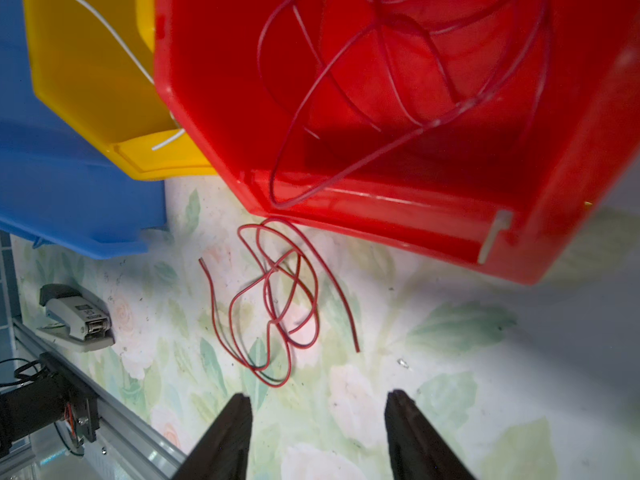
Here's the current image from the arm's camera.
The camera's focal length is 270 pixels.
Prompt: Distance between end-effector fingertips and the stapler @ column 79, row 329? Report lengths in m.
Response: Approx. 0.334 m

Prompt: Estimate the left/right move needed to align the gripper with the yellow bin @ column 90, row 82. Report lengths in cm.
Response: 13.4 cm to the left

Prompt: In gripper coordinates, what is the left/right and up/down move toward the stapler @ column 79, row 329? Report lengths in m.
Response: 0.262 m to the left, then 0.122 m down

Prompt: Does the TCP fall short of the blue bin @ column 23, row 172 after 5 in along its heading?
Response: Nope

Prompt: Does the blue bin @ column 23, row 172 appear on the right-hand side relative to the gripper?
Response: Nope

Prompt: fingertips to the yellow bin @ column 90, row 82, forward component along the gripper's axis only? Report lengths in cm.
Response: Approx. 12.1 cm

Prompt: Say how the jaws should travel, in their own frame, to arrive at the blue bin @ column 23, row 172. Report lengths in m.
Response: 0.161 m to the left, then 0.056 m up, then 0.088 m forward

